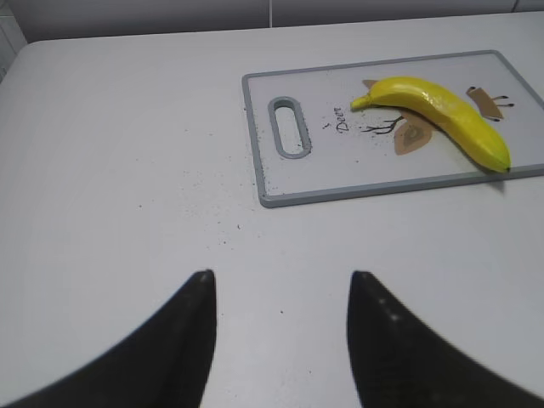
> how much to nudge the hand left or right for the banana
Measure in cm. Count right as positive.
16.8
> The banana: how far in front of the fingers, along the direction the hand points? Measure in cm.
38.8
